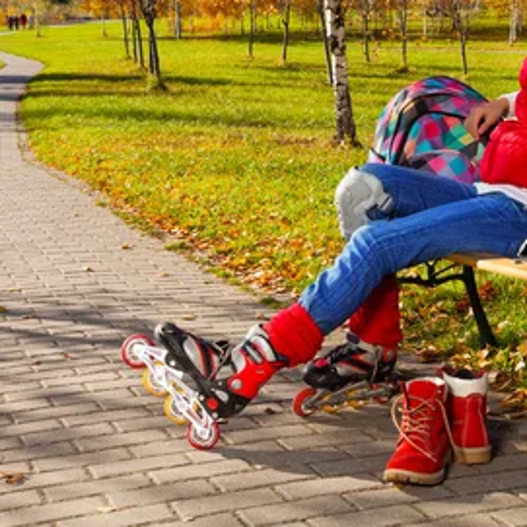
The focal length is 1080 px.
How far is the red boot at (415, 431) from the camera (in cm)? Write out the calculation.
Opposite edges: (434, 377), (413, 485)
True size: about 37.8 cm
Size in pixels = sqrt((434 - 413)^2 + (485 - 377)^2) = 110 px
Distance = focal length * true size / size in pixels = 1080 * 37.8 / 110 = 371.1 cm
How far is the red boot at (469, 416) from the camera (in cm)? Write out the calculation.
Opposite edges: (463, 368), (476, 464)
True size: about 34.0 cm
Size in pixels = sqrt((476 - 463)^2 + (464 - 368)^2) = 97 px
Distance = focal length * true size / size in pixels = 1080 * 34.0 / 97 = 378.6 cm
